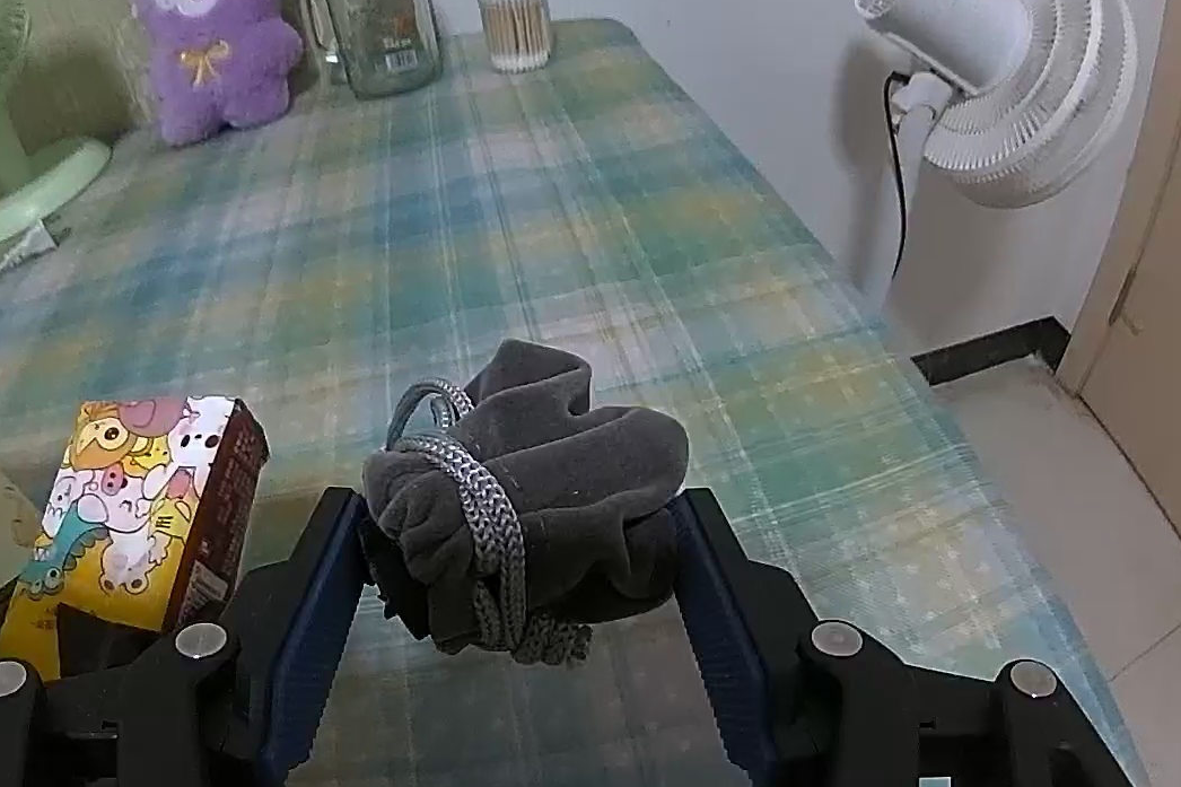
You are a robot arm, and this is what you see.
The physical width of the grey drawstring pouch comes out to 5cm.
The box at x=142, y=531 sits 13cm from the camera.
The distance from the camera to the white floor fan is 46cm.
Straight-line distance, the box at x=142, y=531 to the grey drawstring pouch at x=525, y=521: 8cm.
